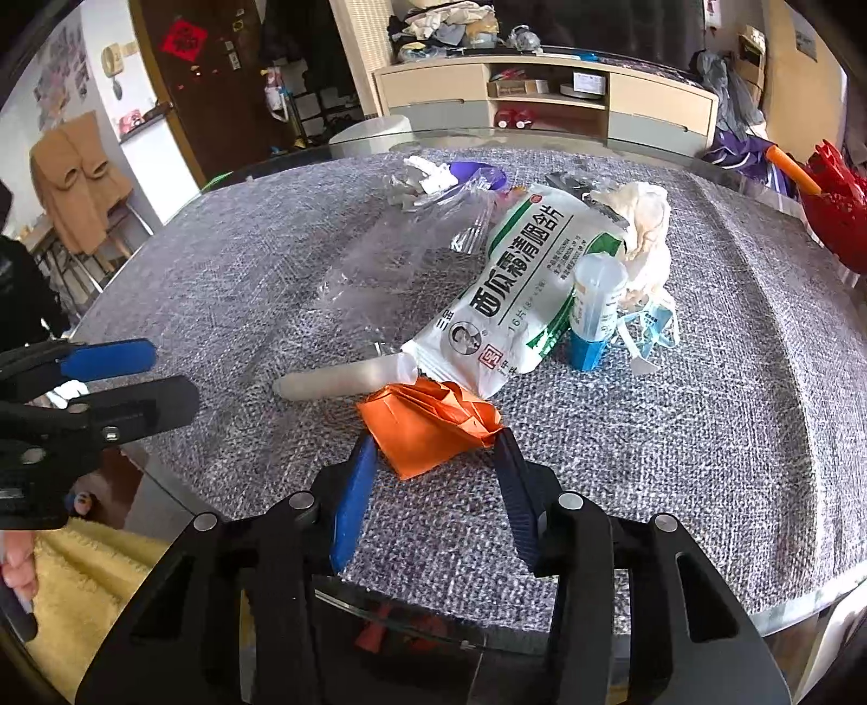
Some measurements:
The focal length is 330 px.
**Is the breadth of the orange paper at (426,422) smaller than 8 centimeters? Reply YES or NO.**
YES.

**Give me the direct distance from the orange paper at (426,422) to the small bottle at (600,277).**
7.9 centimeters.

**Need to know the nearer one: the small bottle at (600,277) or the pale tube-shaped stick at (368,375).**
The small bottle.

